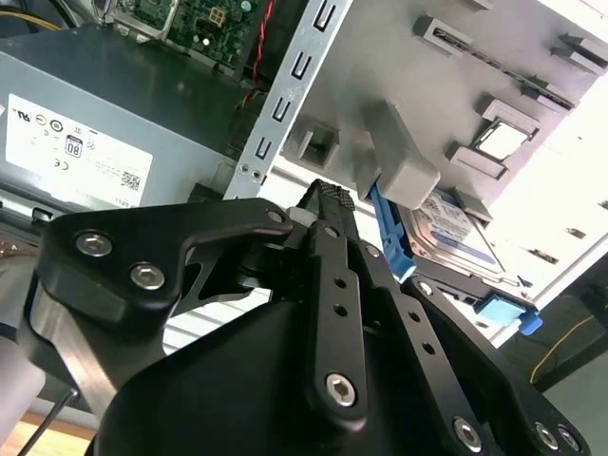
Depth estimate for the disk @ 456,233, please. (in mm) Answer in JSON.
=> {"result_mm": 298}
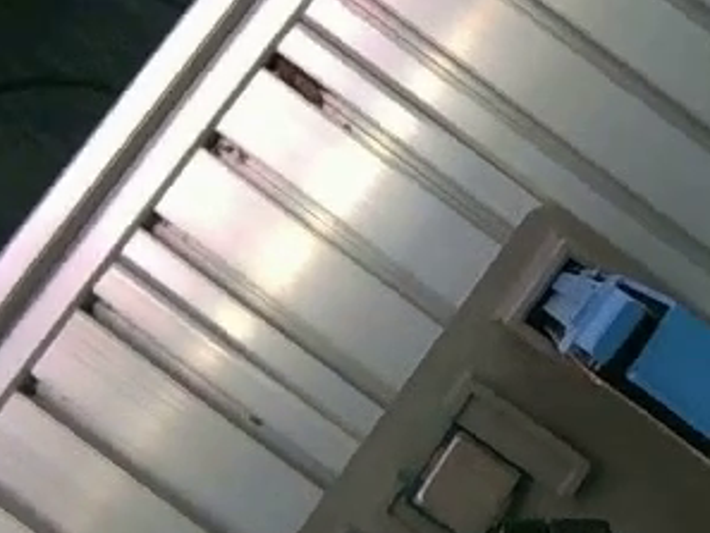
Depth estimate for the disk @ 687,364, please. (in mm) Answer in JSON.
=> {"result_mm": 213}
